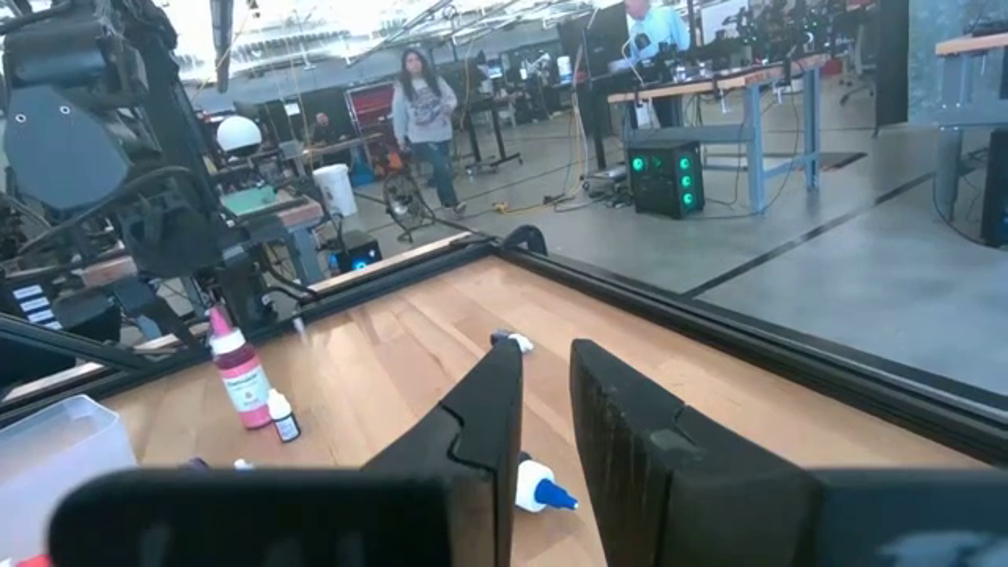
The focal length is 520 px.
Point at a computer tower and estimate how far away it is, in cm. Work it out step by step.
Location: (667, 170)
Opposite edges: (630, 184), (701, 178)
Size in pixels = sqrt((701 - 630)^2 + (184 - 178)^2) = 71 px
Real size ≈ 48.0 cm
Depth = focal length * real size / size in pixels = 520 * 48.0 / 71 = 351.5 cm
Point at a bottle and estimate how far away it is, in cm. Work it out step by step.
Location: (246, 383)
Opposite edges: (212, 307), (264, 423)
Size in pixels = sqrt((264 - 212)^2 + (423 - 307)^2) = 127 px
Real size ≈ 12.0 cm
Depth = focal length * real size / size in pixels = 520 * 12.0 / 127 = 49.1 cm
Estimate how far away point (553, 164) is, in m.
4.522
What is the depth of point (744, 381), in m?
0.387
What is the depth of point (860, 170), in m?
3.450
